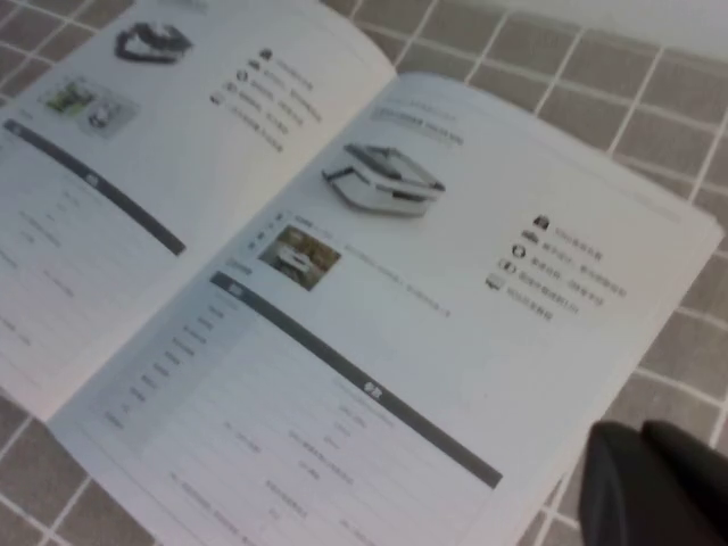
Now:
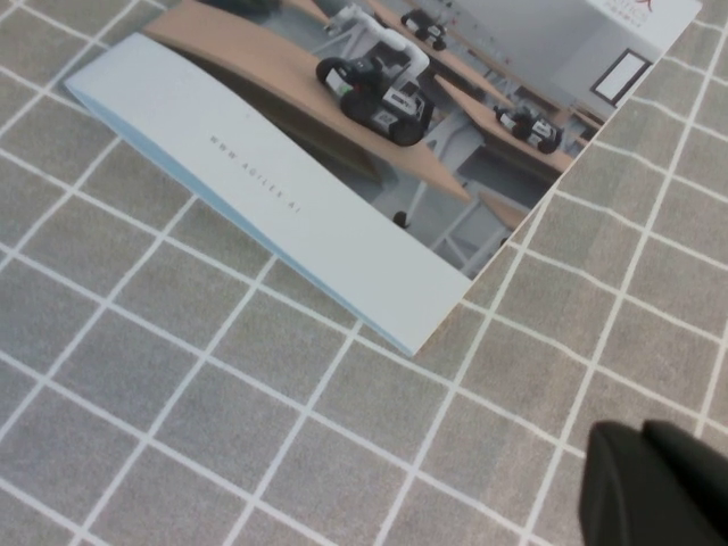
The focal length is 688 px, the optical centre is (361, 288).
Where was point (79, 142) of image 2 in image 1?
[59, 475]
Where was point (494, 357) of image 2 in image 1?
out of view
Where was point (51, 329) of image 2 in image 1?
out of view
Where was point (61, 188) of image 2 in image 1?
[40, 530]
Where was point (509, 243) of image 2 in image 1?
out of view
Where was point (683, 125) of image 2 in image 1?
[712, 410]
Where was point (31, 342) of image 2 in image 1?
out of view
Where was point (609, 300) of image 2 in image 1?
out of view
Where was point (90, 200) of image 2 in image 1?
[64, 545]
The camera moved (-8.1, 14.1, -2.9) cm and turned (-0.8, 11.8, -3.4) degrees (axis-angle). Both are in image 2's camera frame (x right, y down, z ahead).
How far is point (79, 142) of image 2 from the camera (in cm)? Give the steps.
In image 1: (59, 475)
Lens distortion: small
With the camera's turn undone = (59, 475) rotated by (0.8, -11.8, 3.4) degrees = (-140, 463)
Disparity in y = 463 - 142 = 321 px
Pixels from centre = 463 - 288 = 175 px
Depth = (focal length · move down - pixels from centre · move ahead) / disparity = (688 · 14.1 - 175 · (-2.9)) / 321 = (9700.8 - (-507.5)) / 321 = 10208.3 / 321 = 31.8 cm
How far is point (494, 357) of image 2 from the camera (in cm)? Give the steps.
In image 1: out of view, so can't triangulate
Depth ≈ 29.5 cm
